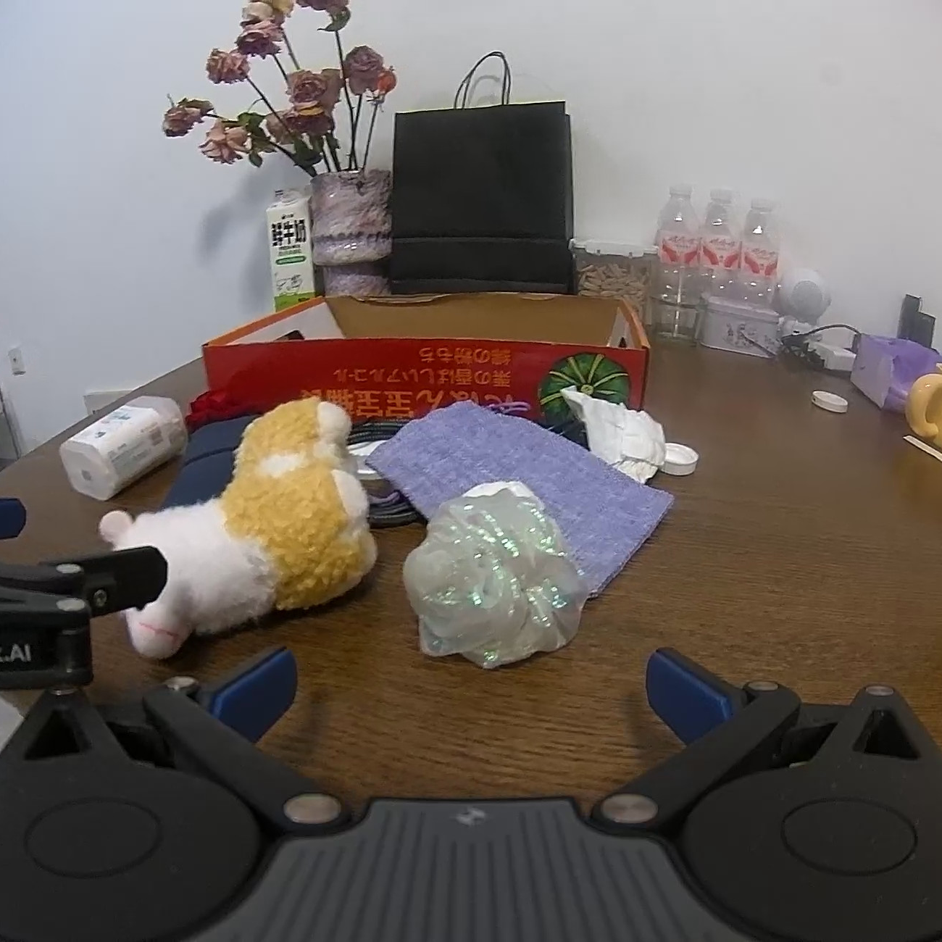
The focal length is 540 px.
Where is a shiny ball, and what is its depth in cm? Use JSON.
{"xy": [498, 575], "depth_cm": 17.8}
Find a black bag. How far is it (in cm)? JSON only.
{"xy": [483, 201], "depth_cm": 65.6}
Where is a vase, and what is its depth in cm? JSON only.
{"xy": [349, 217], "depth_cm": 69.6}
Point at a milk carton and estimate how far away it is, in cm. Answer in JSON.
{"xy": [289, 249], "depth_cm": 76.7}
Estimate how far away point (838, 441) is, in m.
0.389
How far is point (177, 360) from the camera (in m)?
1.058
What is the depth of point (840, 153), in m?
0.539
